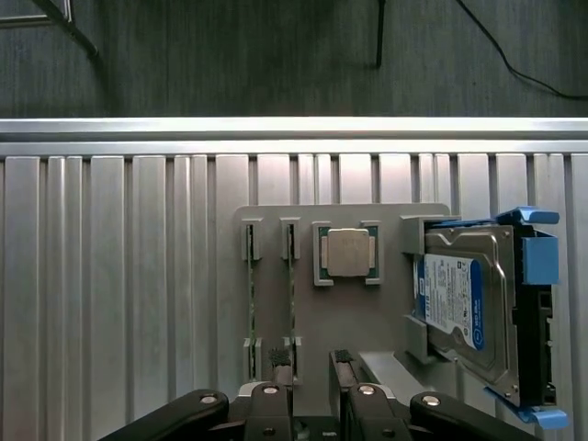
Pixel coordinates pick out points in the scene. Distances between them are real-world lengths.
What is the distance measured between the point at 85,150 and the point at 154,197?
0.262ft

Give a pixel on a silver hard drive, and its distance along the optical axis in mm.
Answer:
(464, 298), 249 mm

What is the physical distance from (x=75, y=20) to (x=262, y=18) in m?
0.620

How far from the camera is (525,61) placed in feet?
4.213

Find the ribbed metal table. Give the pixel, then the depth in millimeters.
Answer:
(120, 277), 340 millimeters

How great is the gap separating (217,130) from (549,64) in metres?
1.454

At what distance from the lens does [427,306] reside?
1.014 feet

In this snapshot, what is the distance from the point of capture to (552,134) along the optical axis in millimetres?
367

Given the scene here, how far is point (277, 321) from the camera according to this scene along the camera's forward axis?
338 millimetres

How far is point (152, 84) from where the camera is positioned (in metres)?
1.183

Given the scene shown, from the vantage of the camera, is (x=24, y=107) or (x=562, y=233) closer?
(x=562, y=233)

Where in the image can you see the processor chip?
(348, 253)

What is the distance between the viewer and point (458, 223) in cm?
29.0

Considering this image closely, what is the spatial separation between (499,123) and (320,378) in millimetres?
309

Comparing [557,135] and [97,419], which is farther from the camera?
[557,135]

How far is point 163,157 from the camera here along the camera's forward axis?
34.7cm

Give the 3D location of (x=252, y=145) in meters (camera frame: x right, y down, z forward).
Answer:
(-0.040, -0.077, 0.351)

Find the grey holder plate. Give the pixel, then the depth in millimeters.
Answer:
[367,317], 343 millimeters

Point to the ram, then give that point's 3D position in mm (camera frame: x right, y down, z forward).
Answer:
(292, 295), at (-1, 64, 328)

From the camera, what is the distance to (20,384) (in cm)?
33.3

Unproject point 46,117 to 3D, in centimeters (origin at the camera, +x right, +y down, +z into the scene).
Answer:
(-80.2, -35.0, 116.2)

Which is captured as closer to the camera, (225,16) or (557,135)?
(557,135)
